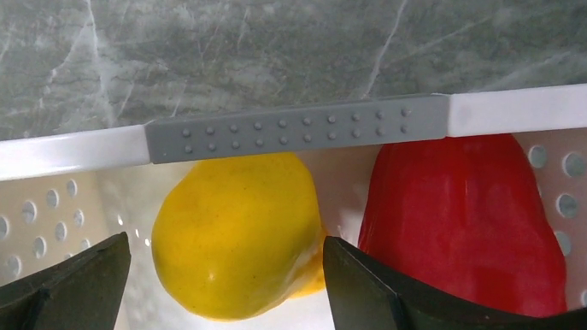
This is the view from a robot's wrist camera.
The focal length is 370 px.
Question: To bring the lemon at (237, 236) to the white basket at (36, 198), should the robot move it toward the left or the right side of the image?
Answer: Left

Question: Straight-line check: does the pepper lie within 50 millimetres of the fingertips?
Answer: No

